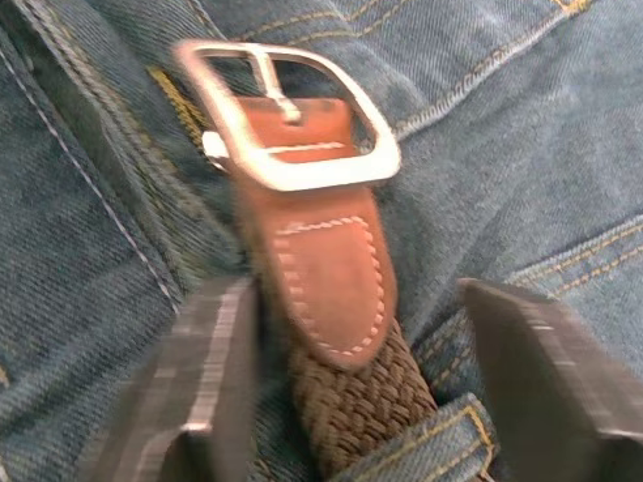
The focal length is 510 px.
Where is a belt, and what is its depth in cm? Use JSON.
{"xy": [310, 224], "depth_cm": 10.1}
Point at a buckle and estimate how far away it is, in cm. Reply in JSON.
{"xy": [374, 166], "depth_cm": 10.8}
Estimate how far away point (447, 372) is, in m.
0.115
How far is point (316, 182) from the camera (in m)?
0.100
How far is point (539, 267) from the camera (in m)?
0.135
